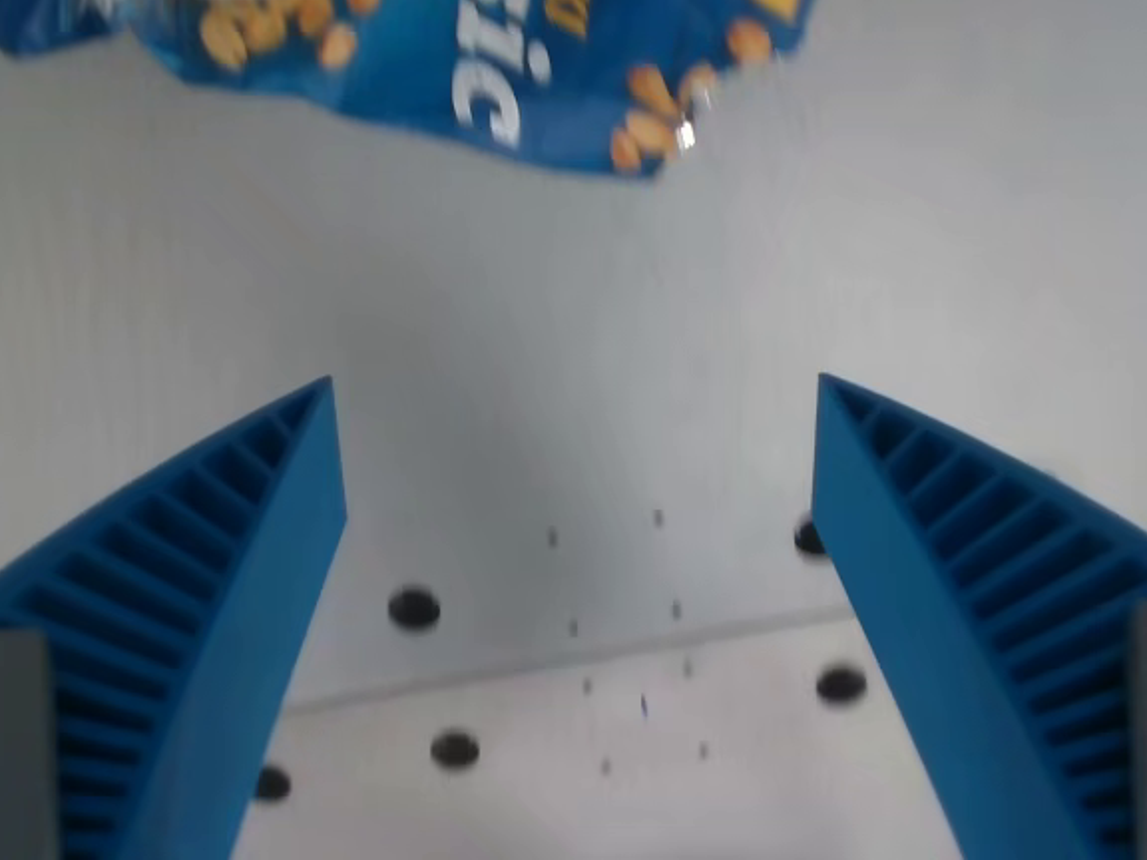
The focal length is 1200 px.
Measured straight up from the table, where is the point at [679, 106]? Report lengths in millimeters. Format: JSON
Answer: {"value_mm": 32}
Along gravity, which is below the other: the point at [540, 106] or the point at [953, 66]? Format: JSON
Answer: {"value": "point at [953, 66]"}
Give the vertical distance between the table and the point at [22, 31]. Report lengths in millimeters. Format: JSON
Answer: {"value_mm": 36}
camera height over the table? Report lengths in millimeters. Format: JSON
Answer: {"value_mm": 345}
